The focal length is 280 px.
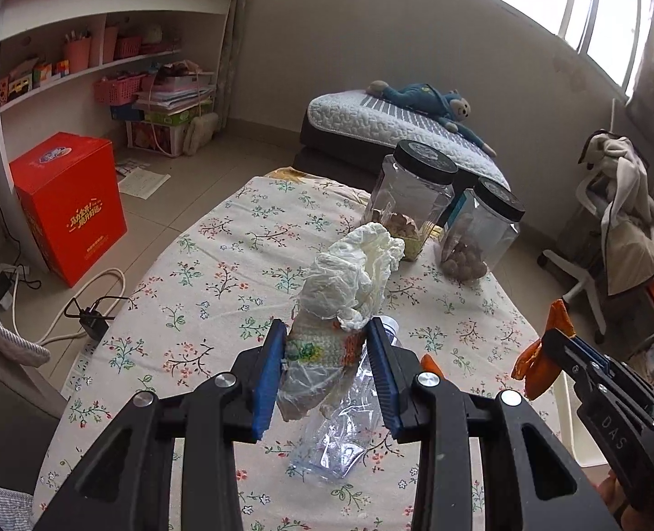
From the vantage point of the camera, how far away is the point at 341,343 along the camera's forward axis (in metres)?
0.110

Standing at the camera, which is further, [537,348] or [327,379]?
[537,348]

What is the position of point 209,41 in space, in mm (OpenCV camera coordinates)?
(-510, -963, 841)

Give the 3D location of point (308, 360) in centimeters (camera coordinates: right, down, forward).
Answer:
(-0.7, 3.8, 10.8)

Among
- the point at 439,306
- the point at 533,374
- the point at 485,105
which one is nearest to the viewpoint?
the point at 533,374

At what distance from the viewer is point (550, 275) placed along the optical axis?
109.1 centimetres

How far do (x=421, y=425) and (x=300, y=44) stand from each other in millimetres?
1308

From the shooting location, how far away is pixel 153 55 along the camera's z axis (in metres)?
0.722

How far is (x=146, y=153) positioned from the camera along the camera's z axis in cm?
97.2

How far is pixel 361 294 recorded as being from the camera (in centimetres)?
11.5

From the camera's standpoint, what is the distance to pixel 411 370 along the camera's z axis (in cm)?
8.7

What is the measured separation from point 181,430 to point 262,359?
0.038 metres

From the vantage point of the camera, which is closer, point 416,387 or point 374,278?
point 416,387

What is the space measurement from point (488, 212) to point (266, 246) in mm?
320

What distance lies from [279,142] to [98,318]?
110.5cm

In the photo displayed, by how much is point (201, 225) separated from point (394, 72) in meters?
1.033

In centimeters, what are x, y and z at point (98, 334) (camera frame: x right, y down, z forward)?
(-43.5, 13.6, 39.1)

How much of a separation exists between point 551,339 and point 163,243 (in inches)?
31.94

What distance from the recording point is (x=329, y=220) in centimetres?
44.7

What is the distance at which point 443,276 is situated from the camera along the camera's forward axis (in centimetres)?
42.6

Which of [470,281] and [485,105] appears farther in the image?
[485,105]

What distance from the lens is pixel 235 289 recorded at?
0.319 meters

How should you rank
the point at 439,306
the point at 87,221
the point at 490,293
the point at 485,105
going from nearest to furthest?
the point at 439,306 → the point at 490,293 → the point at 87,221 → the point at 485,105
